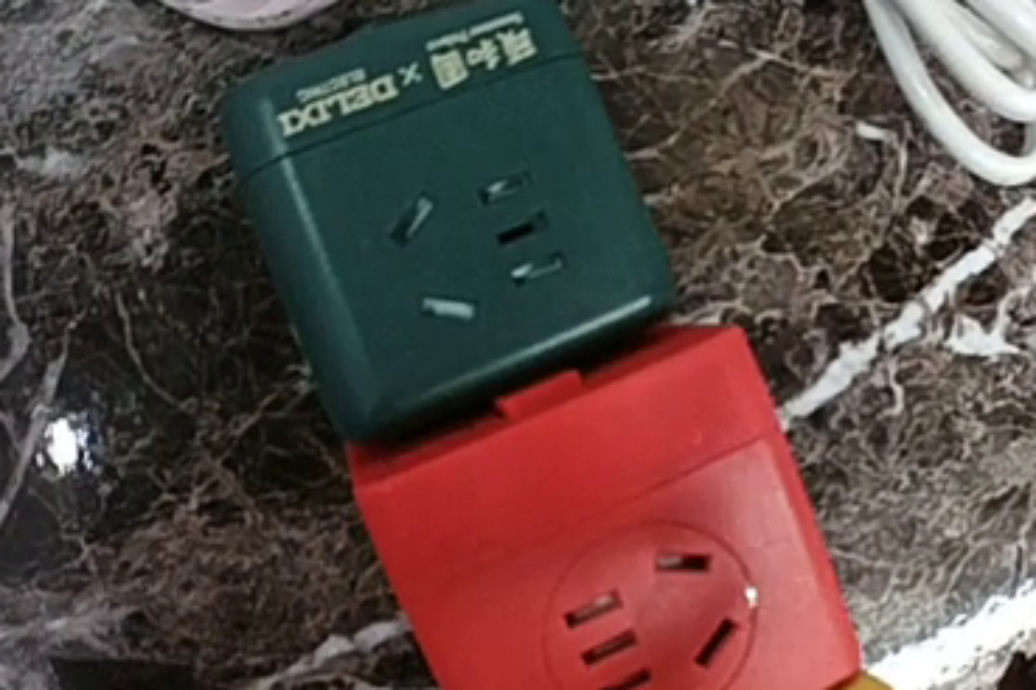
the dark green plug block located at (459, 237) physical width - 5.4 cm.
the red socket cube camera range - 12.4 cm.
